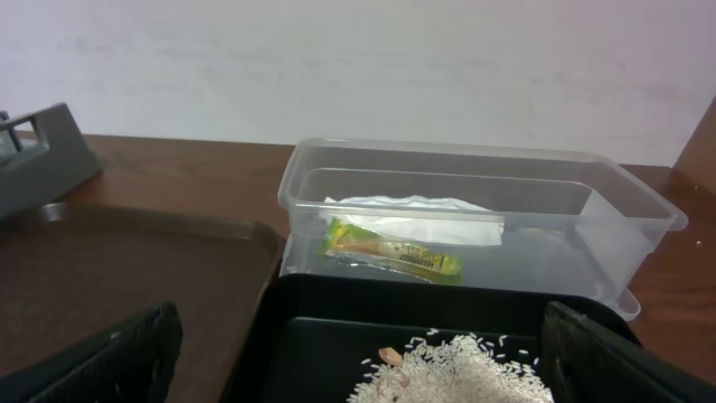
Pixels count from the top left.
Out of the spot at (338, 234) and the spot at (367, 108), closest to the camera is the spot at (338, 234).
The camera is separated from the spot at (422, 18) by 52 cm.
The scene depth at the spot at (414, 293) is 29 cm.
